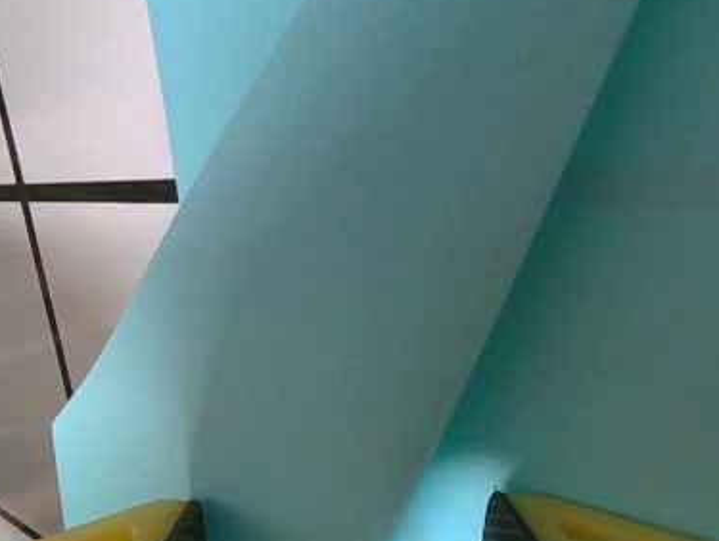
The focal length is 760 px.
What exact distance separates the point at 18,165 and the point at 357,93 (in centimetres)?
10.9

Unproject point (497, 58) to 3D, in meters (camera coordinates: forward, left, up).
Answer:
(0.069, -0.013, 0.019)

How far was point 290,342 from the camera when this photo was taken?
0.086m

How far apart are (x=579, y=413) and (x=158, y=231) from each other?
0.254ft

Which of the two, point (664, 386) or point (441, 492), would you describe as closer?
point (664, 386)

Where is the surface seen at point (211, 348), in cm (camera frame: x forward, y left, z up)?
(8.9, 1.7, -0.9)

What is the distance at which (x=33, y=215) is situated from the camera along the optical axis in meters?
0.159

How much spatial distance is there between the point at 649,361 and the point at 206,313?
0.048m

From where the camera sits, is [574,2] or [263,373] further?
[263,373]

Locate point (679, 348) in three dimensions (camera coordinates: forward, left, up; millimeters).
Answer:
(74, -31, -7)

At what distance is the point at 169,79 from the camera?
0.113 meters

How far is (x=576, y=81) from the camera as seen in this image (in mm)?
68

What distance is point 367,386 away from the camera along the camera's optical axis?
0.085m

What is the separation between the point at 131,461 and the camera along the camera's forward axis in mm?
98

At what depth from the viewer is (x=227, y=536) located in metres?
0.097

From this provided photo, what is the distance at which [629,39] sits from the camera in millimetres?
69

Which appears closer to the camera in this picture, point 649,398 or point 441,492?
point 649,398

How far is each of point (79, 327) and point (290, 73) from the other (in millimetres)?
100

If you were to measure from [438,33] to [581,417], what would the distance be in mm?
43

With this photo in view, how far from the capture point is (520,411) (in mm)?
88

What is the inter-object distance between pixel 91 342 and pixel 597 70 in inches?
4.84
